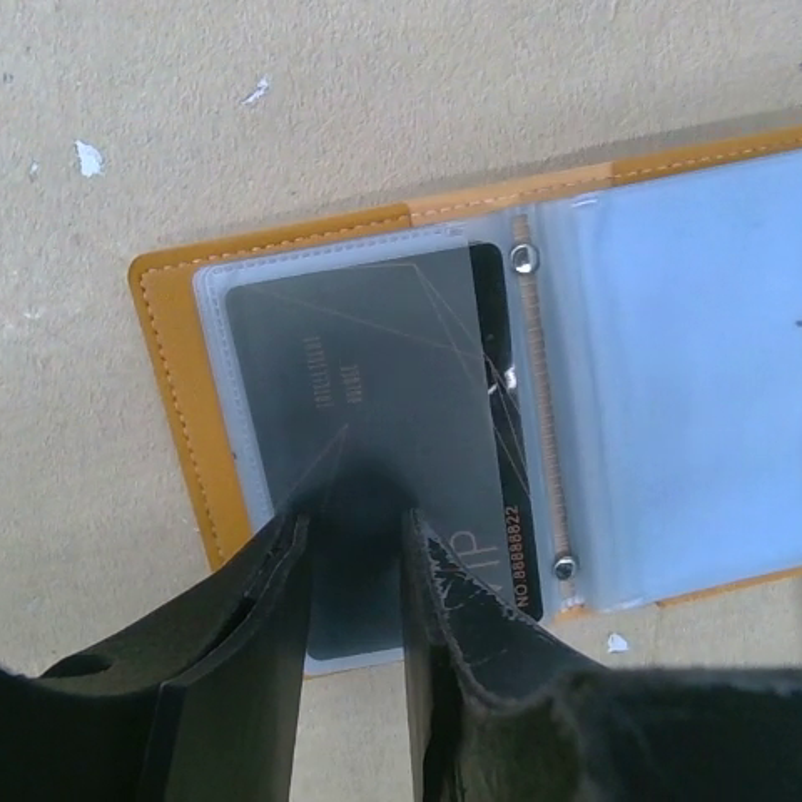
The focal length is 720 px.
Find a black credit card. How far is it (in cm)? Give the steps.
Position in the image: (368, 341)
Edges: (266, 476), (516, 432)
Apparent size = √((516 - 266)² + (476 - 432)²) = 254 px
True size ≈ 5.4 cm
Depth = focal length · true size / apparent size = 720 · 5.4 / 254 = 15.3 cm
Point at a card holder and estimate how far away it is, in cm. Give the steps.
Position in the image: (707, 313)
Edges: (532, 178), (619, 607)
Apparent size = √((619 - 532)² + (607 - 178)²) = 438 px
True size ≈ 9.7 cm
Depth = focal length · true size / apparent size = 720 · 9.7 / 438 = 15.9 cm
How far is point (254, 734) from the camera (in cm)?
8.4
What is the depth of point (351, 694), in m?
0.17
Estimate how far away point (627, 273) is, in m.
0.15
